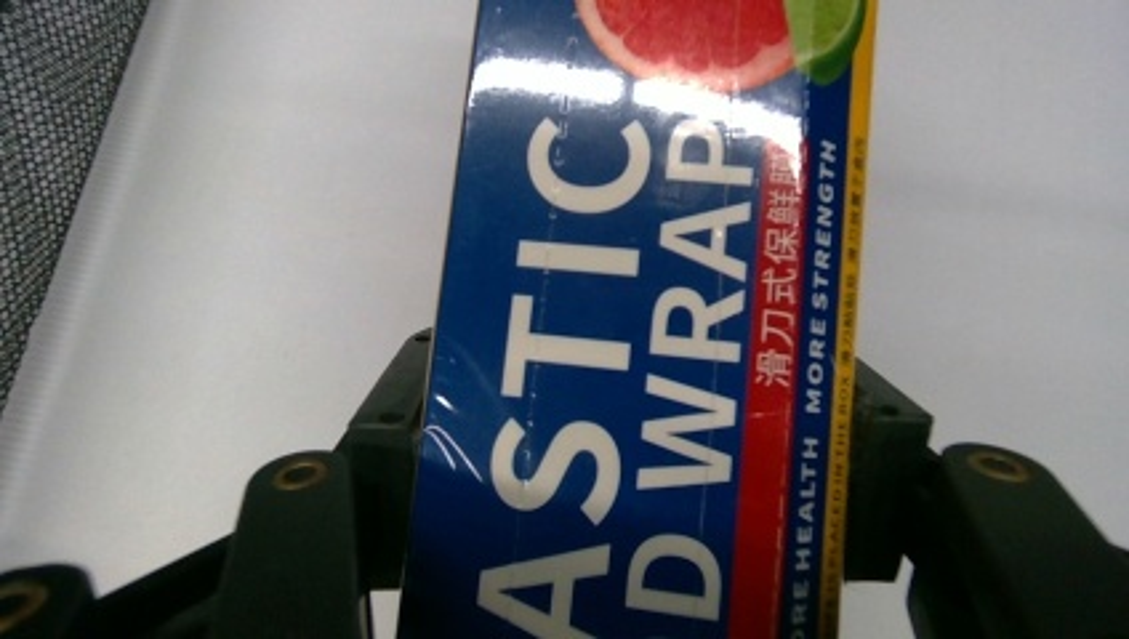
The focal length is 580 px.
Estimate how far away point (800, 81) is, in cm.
6.9
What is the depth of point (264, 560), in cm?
5.4
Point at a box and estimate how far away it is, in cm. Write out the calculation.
Location: (629, 512)
Opposite edges: (440, 306), (852, 331)
Span in the image = sqrt((852 - 440)^2 + (331 - 306)^2) = 413 px
True span: about 4.8 cm
Distance from the camera = focal length * true span / span in the image = 580 * 4.8 / 413 = 6.7 cm
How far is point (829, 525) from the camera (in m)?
0.065
